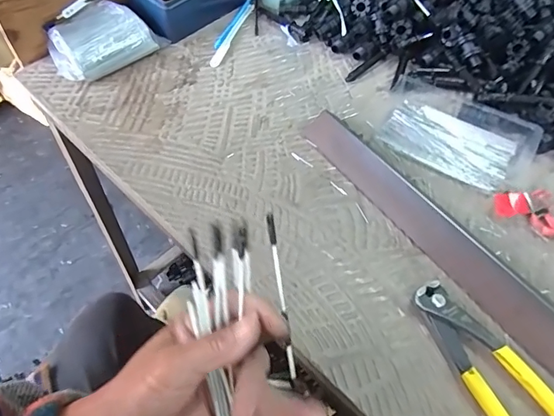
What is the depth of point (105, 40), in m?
0.540
